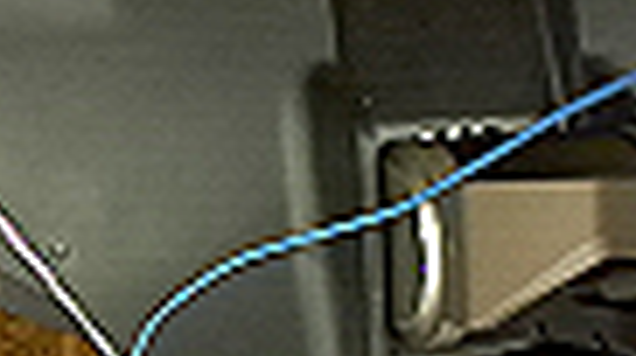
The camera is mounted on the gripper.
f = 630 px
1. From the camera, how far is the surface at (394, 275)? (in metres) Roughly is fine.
Approximately 0.36 metres.
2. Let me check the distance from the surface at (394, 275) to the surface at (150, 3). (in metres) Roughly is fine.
Looks like 0.22 metres.
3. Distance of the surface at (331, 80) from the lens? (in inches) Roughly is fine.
The depth is 16 inches.
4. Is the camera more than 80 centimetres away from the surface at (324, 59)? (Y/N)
N
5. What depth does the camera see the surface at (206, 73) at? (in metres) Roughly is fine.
0.39 metres from the camera.
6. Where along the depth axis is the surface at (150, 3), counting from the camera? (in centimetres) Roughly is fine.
I'd say 39 centimetres.
